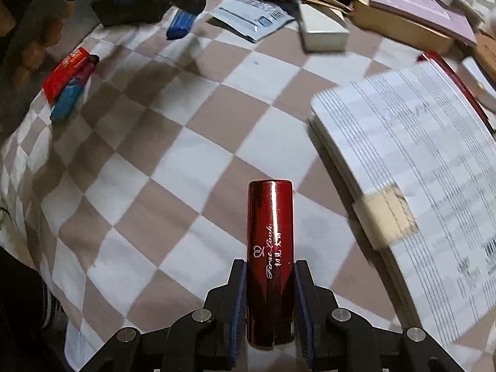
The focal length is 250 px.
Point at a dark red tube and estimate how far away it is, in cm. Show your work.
Pixel: (269, 234)
Endpoints: (247, 263), (293, 263)
Span in the image = 293 - 247 = 46 px
Actual span ≈ 2.2 cm
Depth = focal length · actual span / span in the image = 250 · 2.2 / 46 = 12.0 cm
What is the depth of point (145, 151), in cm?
15.0
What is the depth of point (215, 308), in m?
0.088
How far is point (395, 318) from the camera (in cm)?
10.9
